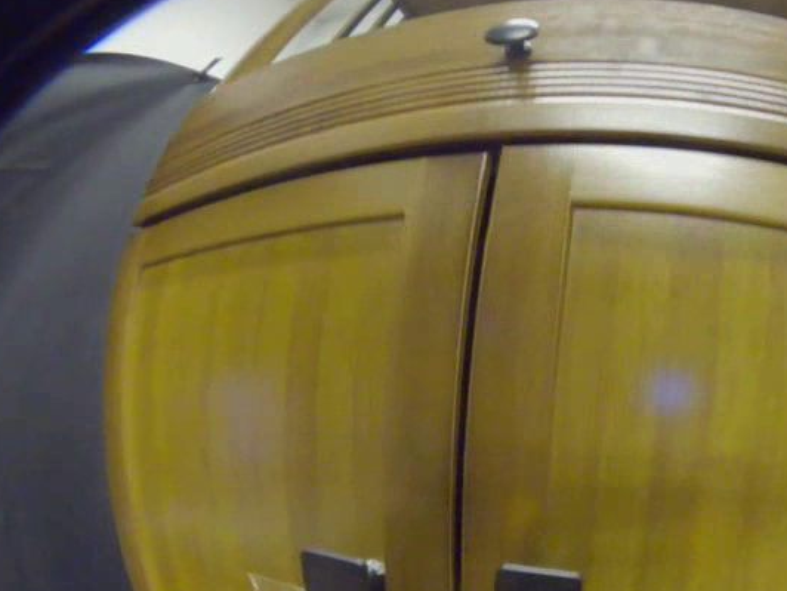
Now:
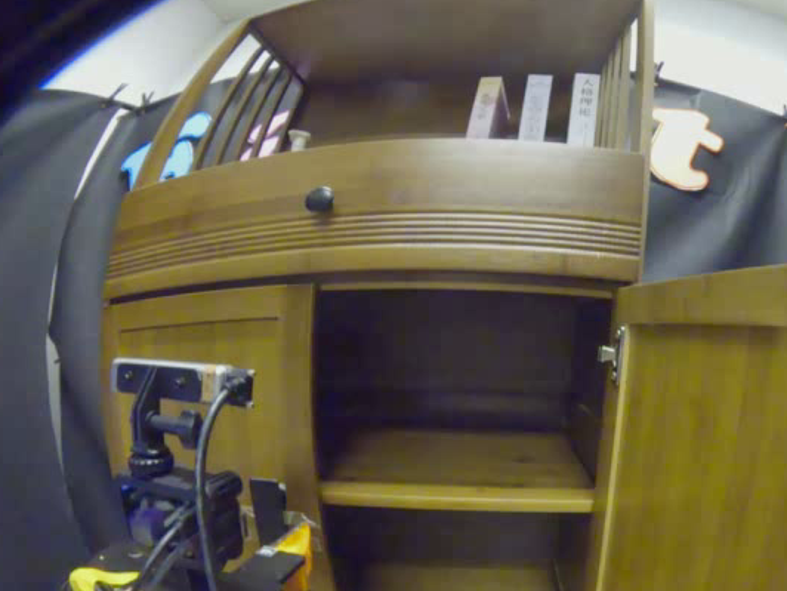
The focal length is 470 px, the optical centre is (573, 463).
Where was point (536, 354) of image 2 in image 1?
hidden
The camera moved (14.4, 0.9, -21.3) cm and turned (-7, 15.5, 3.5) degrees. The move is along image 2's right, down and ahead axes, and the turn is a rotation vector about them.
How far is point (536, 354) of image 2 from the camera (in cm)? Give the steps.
Same point in image 1: hidden, so can't triangulate
Depth by eye ≈ 77.4 cm
